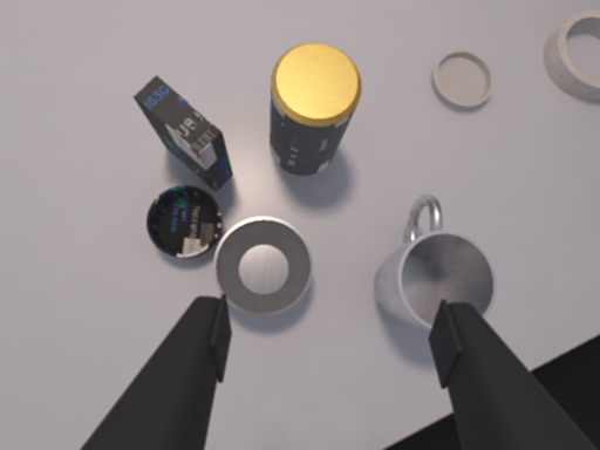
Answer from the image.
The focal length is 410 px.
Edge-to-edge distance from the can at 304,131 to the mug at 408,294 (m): 0.084
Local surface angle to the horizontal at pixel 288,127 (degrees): 90
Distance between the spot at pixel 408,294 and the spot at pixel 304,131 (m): 0.186
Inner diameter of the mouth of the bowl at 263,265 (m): 0.078
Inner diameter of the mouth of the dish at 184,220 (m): 0.060
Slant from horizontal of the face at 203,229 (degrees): 0
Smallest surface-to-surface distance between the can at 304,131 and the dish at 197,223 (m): 0.071
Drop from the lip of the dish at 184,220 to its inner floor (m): 0.022
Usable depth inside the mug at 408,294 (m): 0.086
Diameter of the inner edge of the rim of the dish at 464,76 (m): 0.058
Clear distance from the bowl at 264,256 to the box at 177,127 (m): 0.046
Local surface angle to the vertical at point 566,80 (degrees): 0
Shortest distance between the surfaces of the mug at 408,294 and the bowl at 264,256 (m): 0.058
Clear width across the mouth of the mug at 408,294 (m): 0.070
